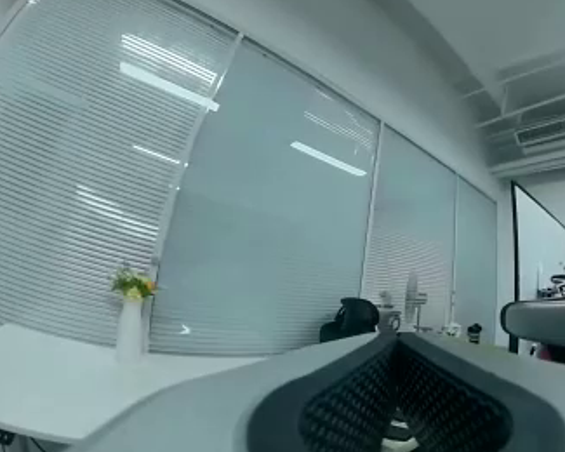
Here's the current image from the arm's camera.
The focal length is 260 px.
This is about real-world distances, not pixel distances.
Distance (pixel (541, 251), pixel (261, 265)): 143 cm
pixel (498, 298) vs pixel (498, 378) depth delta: 231 cm
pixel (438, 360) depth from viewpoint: 7 cm
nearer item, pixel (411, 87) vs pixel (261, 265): pixel (261, 265)
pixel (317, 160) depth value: 153 cm
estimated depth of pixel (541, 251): 87 cm
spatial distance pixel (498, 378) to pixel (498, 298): 346 cm
